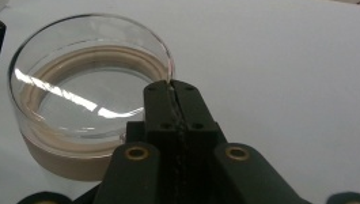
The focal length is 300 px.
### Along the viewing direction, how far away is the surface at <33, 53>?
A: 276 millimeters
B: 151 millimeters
B

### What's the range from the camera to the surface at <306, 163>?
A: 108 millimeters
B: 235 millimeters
B

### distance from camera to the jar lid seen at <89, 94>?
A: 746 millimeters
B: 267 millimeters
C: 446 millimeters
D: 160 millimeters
D

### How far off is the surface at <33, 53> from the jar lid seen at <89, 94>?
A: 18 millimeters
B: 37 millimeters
B

